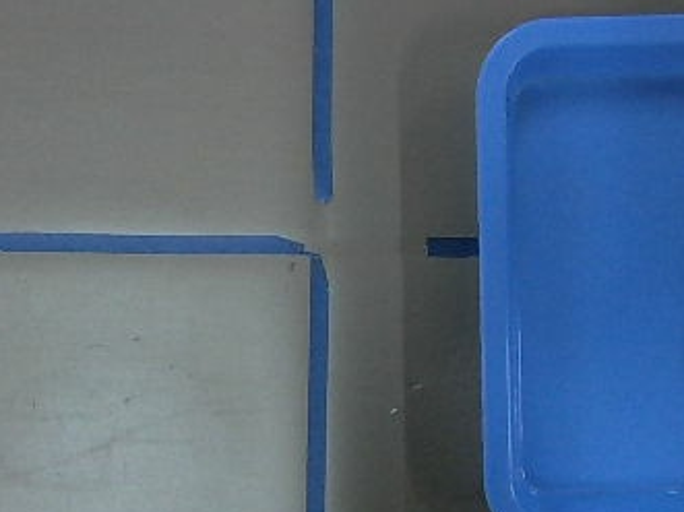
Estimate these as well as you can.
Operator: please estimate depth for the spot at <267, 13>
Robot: Around 0.507 meters
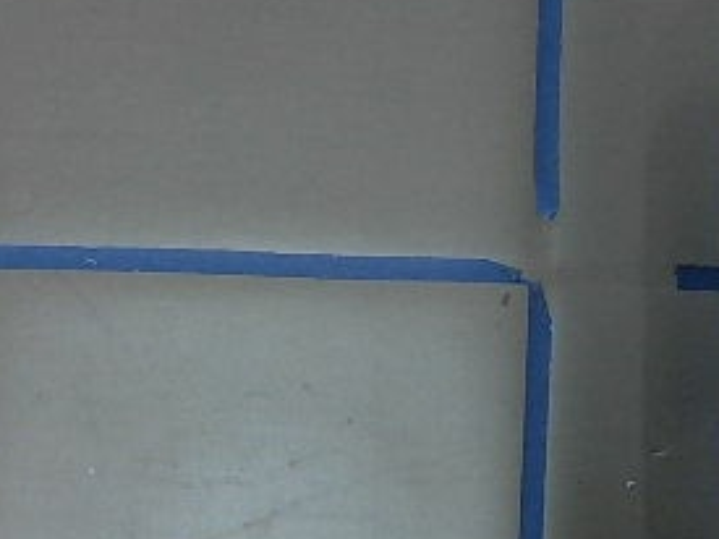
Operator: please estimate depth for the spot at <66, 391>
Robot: Around 0.528 meters
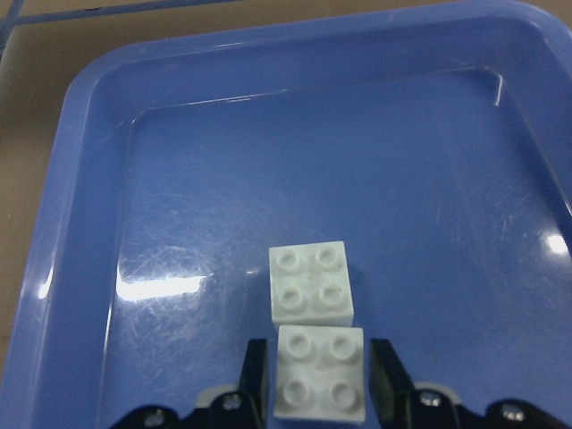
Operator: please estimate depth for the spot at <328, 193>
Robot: Around 0.212 meters
